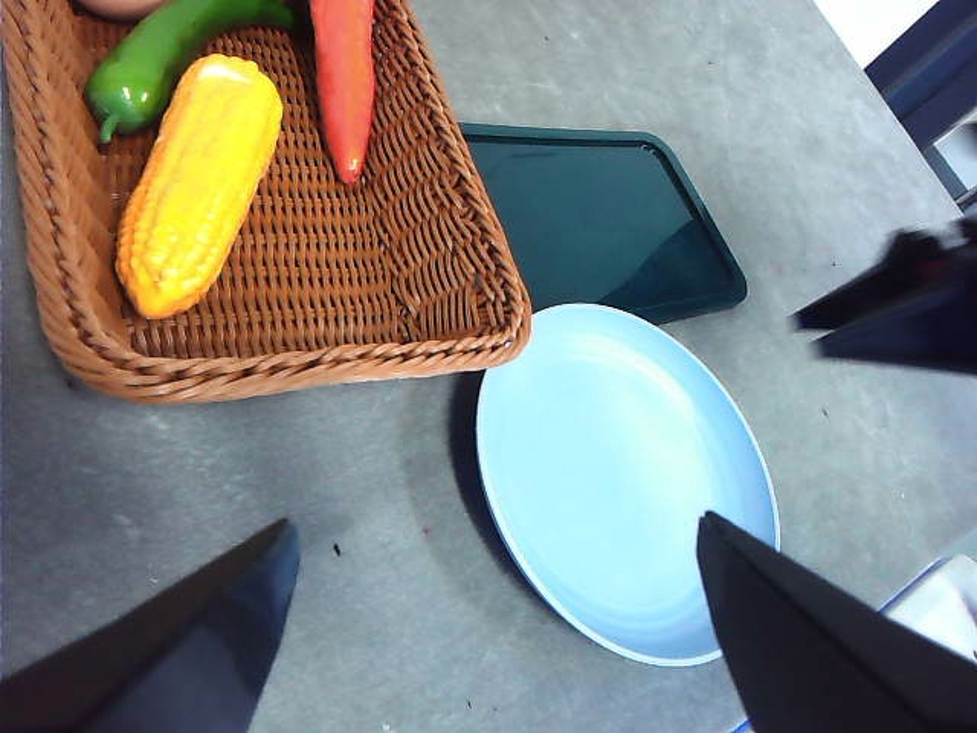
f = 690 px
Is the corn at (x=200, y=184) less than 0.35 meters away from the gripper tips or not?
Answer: Yes.
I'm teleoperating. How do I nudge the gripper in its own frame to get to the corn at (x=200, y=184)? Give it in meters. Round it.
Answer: Left 0.12 meters, then up 0.04 meters, then forward 0.19 meters.
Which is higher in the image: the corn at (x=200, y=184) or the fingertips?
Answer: The corn at (x=200, y=184).
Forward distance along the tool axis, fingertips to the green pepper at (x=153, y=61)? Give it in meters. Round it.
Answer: Roughly 0.24 meters.
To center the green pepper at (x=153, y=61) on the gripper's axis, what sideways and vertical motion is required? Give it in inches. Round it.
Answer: Left 6 inches, then up 4 inches.
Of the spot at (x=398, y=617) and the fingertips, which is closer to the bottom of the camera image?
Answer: The spot at (x=398, y=617).
